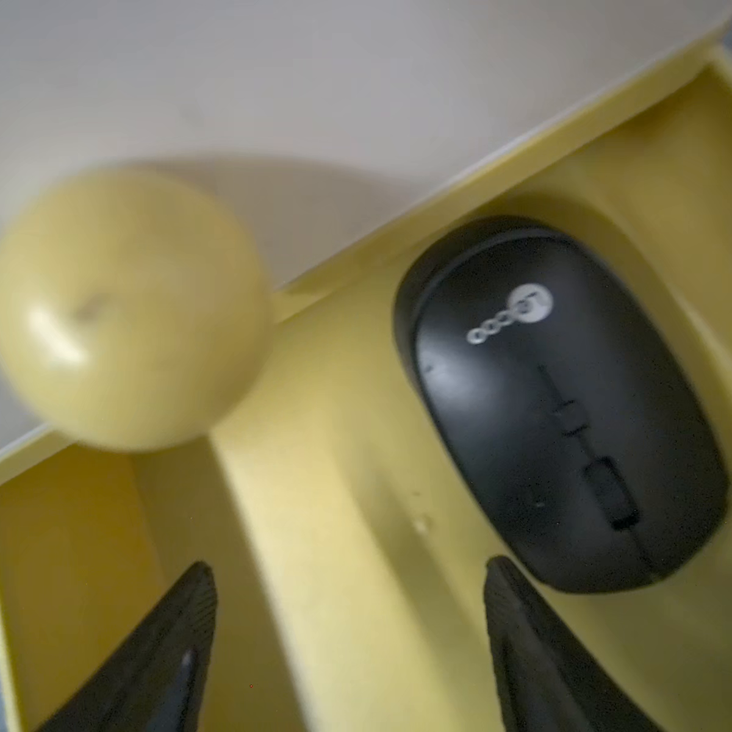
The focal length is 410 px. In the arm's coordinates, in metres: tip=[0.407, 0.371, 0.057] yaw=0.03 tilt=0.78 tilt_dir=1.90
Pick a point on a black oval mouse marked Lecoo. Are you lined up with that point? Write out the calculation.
Black oval mouse marked Lecoo: pixel (541, 364)
Going straight down, the gripper lands at: (375, 559)
Offset right in the image ≈ 0.049 m
Offset up in the image ≈ 0.050 m
Image right, in the arm's axes = (cos(yaw), sin(yaw)) = (cos(0.03), sin(0.03)) = (1.000, 0.030)
Image up, in the arm's axes = (-sin(yaw), cos(yaw)) = (-0.030, 1.000)
Move = offset right * image right + offset up * image up = 0.049 * (1.000, 0.030) + 0.050 * (-0.030, 1.000) = (0.048, 0.051) m
Target = tip + move = (0.407, 0.371) + (0.048, 0.051) = (0.455, 0.422) m
Length of the move = sqrt(0.048^2 + 0.051^2) = 0.070 m
Lined up (within 0.02 m)? 0.070 >= 0.02, so no
